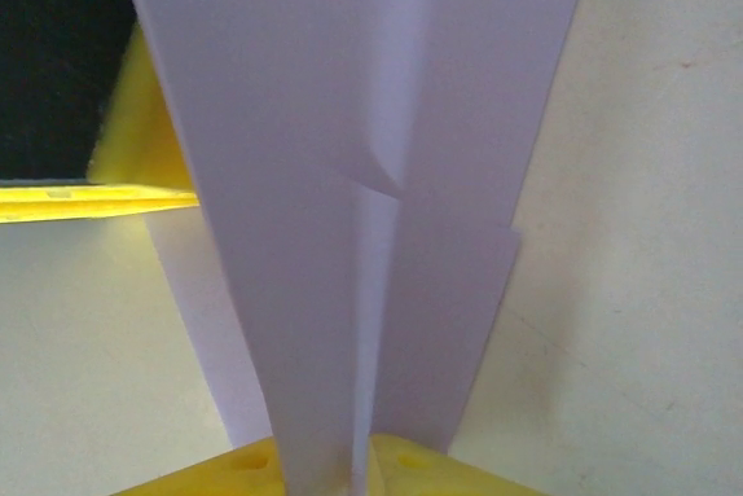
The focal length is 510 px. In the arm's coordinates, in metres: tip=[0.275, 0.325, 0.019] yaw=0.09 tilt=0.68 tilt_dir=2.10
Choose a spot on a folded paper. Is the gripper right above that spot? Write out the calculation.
Folded paper: pixel (329, 227)
Spot straight below the gripper: (338, 457)
Gap right in the picture ≈ -0.001 m
Gap up in the picture ≈ 0.044 m
Picture right, in the arm's axes = (cos(yaw), sin(yaw)) = (cos(0.09), sin(0.09)) = (0.996, 0.090)
Picture up, in the arm's axes = (-sin(yaw), cos(yaw)) = (-0.090, 0.996)
Move = gap right * picture right + gap up * picture up = -0.001 * (0.996, 0.090) + 0.044 * (-0.090, 0.996) = (-0.005, 0.044) m
Target = tip + move = (0.275, 0.325) + (-0.005, 0.044) = (0.270, 0.369) m
Distance to move = sqrt((-0.005)^2 + 0.044^2) = 0.044 m
Lined up (within 0.02 m)? 0.044 >= 0.02, so no
